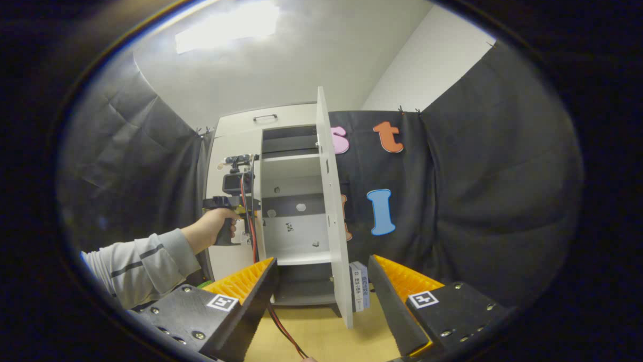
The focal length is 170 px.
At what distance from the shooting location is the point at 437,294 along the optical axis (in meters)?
0.057

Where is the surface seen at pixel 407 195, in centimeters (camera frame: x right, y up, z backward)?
(56.0, -9.9, -100.4)

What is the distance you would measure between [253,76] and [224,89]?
1.574 feet

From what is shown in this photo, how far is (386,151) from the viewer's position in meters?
1.097

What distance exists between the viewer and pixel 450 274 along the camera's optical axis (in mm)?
698

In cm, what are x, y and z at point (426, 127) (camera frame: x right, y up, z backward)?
(81.3, 48.1, -107.8)

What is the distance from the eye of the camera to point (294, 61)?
5.415 feet

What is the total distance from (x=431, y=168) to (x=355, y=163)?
559 millimetres

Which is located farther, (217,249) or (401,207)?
(401,207)

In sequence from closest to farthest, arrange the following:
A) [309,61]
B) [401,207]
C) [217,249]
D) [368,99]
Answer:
[217,249], [401,207], [309,61], [368,99]

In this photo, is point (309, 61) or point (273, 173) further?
point (309, 61)

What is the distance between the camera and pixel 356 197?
1.016 m

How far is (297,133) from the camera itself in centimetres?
79.0

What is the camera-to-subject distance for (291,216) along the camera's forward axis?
33.74 inches

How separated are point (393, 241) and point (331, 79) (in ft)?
8.099

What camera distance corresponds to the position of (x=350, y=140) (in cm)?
114.4

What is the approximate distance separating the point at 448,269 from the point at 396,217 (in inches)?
22.73
